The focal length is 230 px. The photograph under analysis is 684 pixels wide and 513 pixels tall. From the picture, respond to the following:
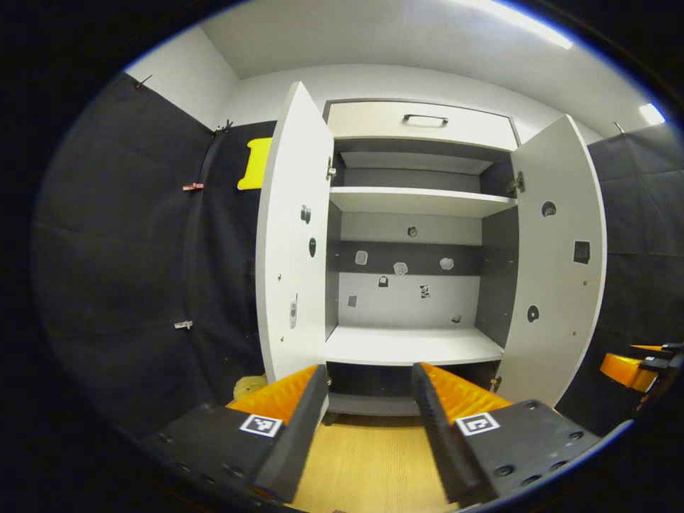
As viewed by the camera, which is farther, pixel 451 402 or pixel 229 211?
pixel 229 211

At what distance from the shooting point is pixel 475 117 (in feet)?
1.294

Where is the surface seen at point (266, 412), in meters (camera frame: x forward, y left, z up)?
(0.090, 0.044, -0.093)

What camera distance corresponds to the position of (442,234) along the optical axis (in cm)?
62.2

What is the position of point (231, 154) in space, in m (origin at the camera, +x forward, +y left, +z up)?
(0.840, 0.508, 0.513)

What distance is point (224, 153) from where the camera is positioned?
0.844m

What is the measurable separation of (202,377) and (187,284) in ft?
1.855

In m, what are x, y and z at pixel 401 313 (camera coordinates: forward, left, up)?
(0.643, -0.175, -0.195)

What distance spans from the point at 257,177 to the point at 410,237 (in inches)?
25.23

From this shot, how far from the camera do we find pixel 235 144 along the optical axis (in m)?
0.839

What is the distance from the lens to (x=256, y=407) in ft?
0.310

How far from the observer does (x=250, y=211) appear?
2.677 ft

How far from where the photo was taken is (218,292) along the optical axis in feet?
2.758

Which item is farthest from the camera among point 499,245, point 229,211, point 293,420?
point 229,211

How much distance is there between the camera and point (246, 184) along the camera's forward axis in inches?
32.59

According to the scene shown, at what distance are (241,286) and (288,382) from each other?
78.6cm

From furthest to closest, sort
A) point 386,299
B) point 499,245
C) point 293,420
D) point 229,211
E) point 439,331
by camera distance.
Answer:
point 229,211
point 386,299
point 439,331
point 499,245
point 293,420

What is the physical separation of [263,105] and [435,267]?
3.856 feet

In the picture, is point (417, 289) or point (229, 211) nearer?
point (417, 289)

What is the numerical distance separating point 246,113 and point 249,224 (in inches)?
28.37

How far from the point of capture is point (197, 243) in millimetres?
849

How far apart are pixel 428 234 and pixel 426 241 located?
2.8 centimetres

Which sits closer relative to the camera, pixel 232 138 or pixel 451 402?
pixel 451 402
